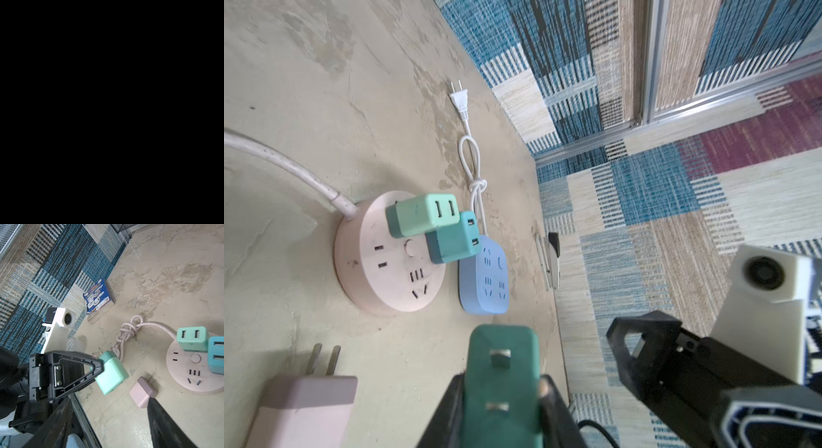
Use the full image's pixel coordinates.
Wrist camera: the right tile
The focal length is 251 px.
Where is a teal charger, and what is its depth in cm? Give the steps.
Location: (453, 240)
Endpoints: (428, 244), (479, 231)
Span in the image = √((479 - 428)² + (244 - 231)²) = 53 px
Real span ≈ 5.1 cm
Depth = focal length × real span / span in the image = 251 × 5.1 / 53 = 24.2 cm
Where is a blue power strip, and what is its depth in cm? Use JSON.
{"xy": [484, 280], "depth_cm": 33.1}
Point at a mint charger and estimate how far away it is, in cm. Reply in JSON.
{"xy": [426, 215], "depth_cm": 19.1}
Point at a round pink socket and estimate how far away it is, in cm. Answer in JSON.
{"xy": [375, 271], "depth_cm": 18.8}
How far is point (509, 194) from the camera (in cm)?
58.6
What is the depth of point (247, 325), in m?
0.140
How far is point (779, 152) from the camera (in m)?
0.654
